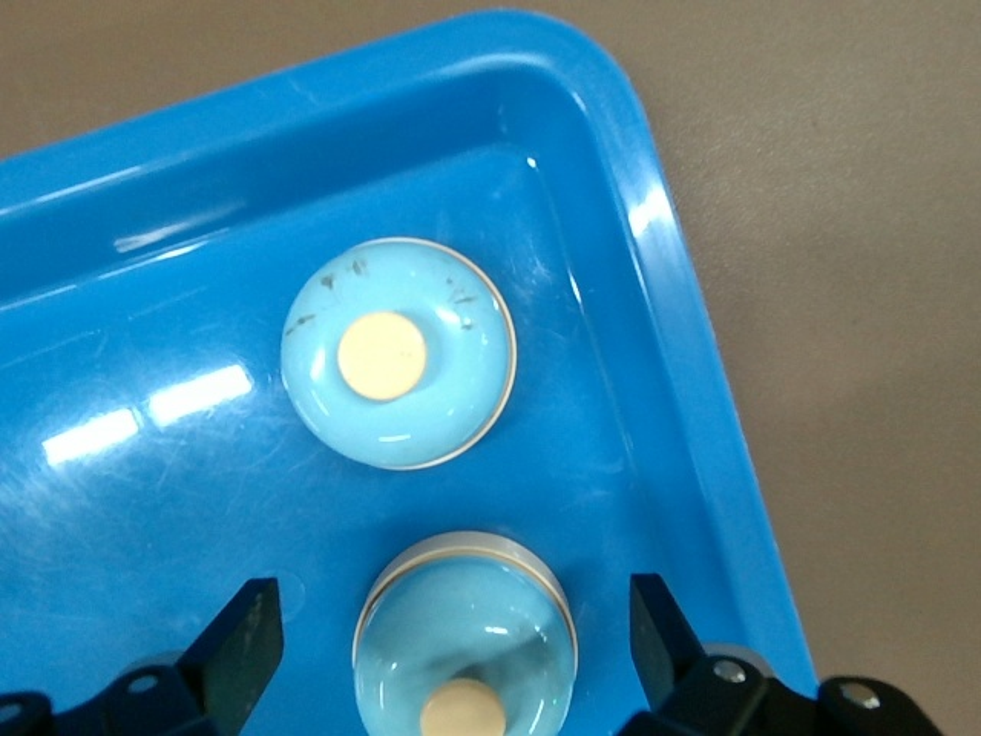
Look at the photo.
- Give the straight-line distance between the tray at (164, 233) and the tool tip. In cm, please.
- around 12.9 cm
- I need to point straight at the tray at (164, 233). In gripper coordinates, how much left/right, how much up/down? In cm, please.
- left by 8.3 cm, up by 9.8 cm
